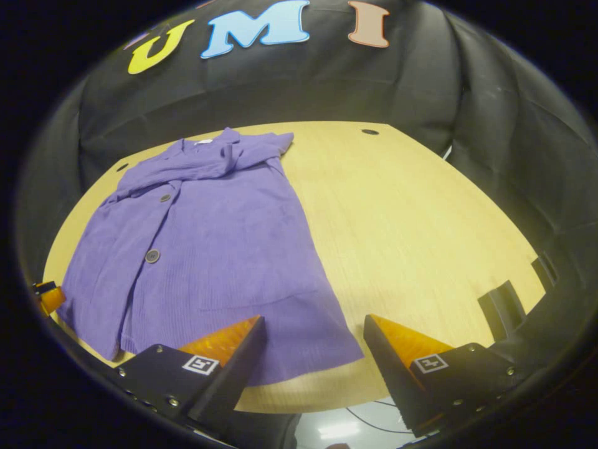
Input: Of pixel [446, 105] and pixel [245, 268], which lies nearer to the camera?
Output: pixel [245, 268]
Input: Which is at less depth: the shirt at [210, 243] or pixel [313, 171]?
Output: the shirt at [210, 243]
Input: Pixel [441, 217] and pixel [465, 141]: which one is nearer to the camera?
Output: pixel [441, 217]
Input: What depth would a depth sensor at the camera report for pixel [412, 363]?
Output: 6.2 cm
Input: What depth would a depth sensor at the camera report for pixel [205, 197]?
Output: 28.3 cm
Input: How far from pixel [412, 363] is the shirt at [210, 243]?
Output: 22.7 cm
